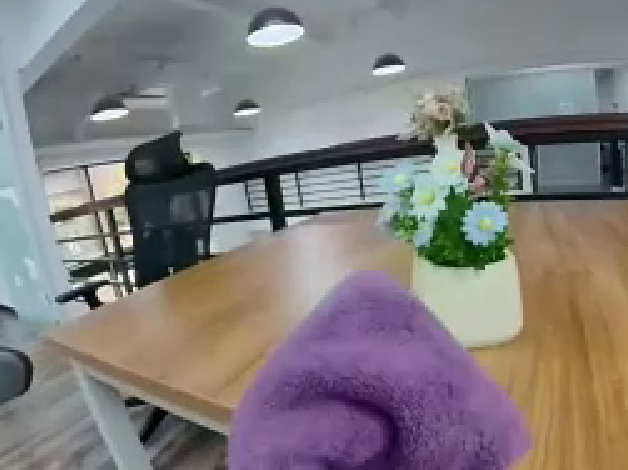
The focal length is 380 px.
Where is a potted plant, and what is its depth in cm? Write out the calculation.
Position in the image: (446, 208)
Opposite edges: (379, 217), (509, 219)
Size in the image = sqrt((509 - 379)^2 + (219 - 217)^2) = 130 px
Real size: about 12.3 cm
Distance = focal length * real size / size in the image = 380 * 12.3 / 130 = 36.0 cm
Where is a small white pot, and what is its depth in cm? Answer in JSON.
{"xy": [474, 301], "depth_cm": 32.9}
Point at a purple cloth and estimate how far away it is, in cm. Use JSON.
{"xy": [369, 391], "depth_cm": 9.7}
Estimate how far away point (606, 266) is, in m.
0.432
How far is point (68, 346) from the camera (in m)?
0.529
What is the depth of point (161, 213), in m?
1.512
